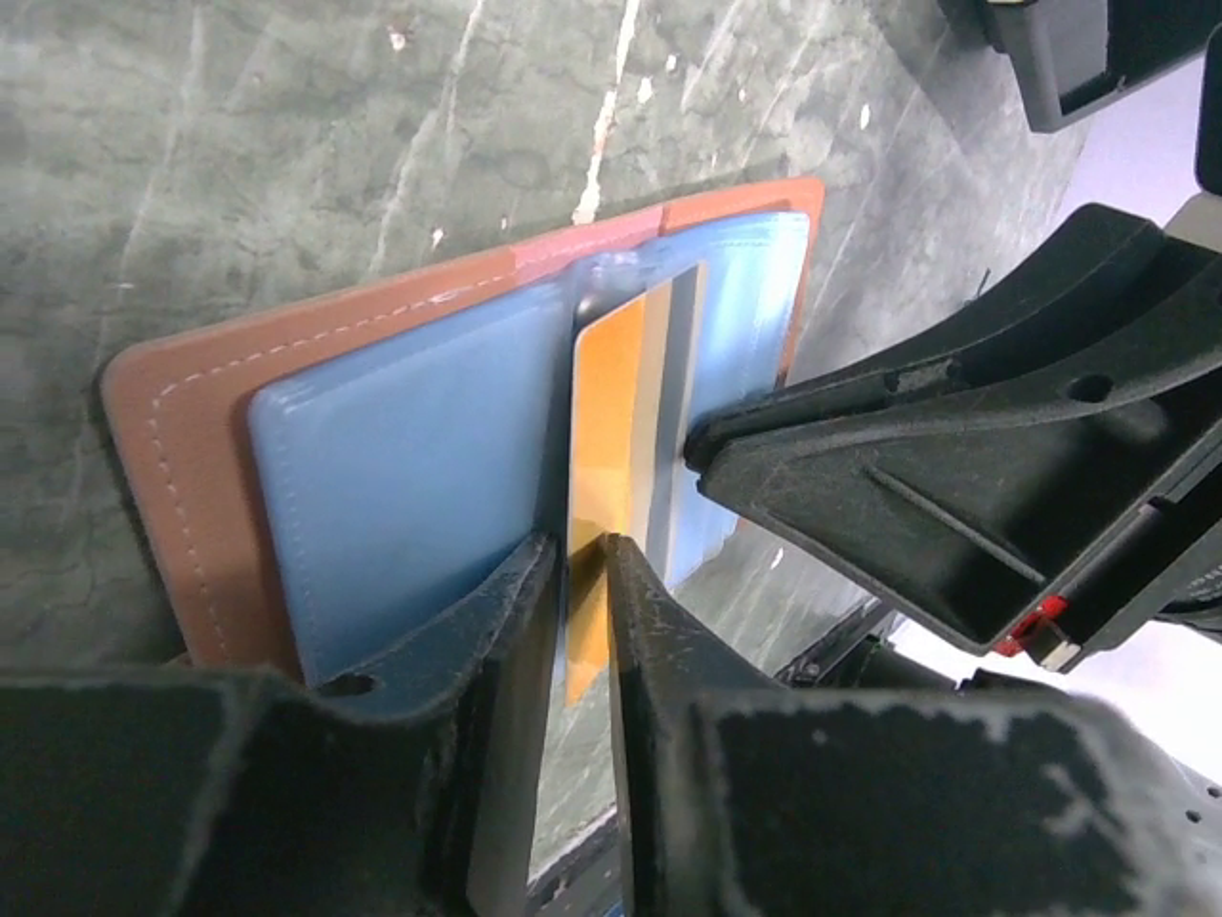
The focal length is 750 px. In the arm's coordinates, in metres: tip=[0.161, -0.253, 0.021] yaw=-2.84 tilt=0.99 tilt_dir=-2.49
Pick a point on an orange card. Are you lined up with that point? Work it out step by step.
Orange card: at (611, 411)
Where the gripper would land if lowered straight down: (593, 547)
Gap right in the picture ≈ 0.007 m
Gap up in the picture ≈ 0.028 m
Picture right, in the arm's axes = (cos(yaw), sin(yaw)) = (cos(-2.84), sin(-2.84)) = (-0.955, -0.297)
Picture up, in the arm's axes = (-sin(yaw), cos(yaw)) = (0.297, -0.955)
Move = gap right * picture right + gap up * picture up = 0.007 * (-0.955, -0.297) + 0.028 * (0.297, -0.955) = (0.002, -0.029) m
New position = tip + move = (0.161, -0.253) + (0.002, -0.029) = (0.163, -0.282) m
Distance to move = sqrt(0.002^2 + (-0.029)^2) = 0.029 m
Lined up (within 0.02 m)? 0.029 >= 0.02, so no
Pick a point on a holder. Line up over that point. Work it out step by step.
Holder: at (172, 459)
Where the gripper would land if lowered straight down: (593, 547)
Gap right in the picture ≈ -0.066 m
Gap up in the picture ≈ 0.054 m
Picture right, in the arm's axes = (cos(yaw), sin(yaw)) = (cos(-2.84), sin(-2.84)) = (-0.955, -0.297)
Picture up, in the arm's axes = (-sin(yaw), cos(yaw)) = (0.297, -0.955)
Move = gap right * picture right + gap up * picture up = -0.066 * (-0.955, -0.297) + 0.054 * (0.297, -0.955) = (0.079, -0.032) m
New position = tip + move = (0.161, -0.253) + (0.079, -0.032) = (0.240, -0.285) m
Distance to move = sqrt(0.079^2 + (-0.032)^2) = 0.085 m
Lined up before moving (within 0.02 m)? 0.085 >= 0.02, so no
